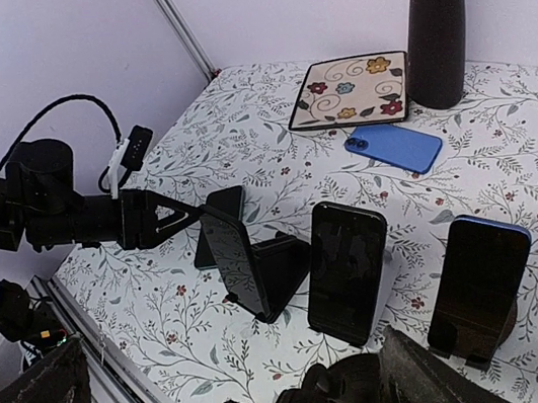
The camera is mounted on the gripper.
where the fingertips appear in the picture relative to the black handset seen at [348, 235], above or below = below
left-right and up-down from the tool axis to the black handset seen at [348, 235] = right by 102mm / down by 75mm
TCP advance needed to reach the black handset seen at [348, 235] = 175mm
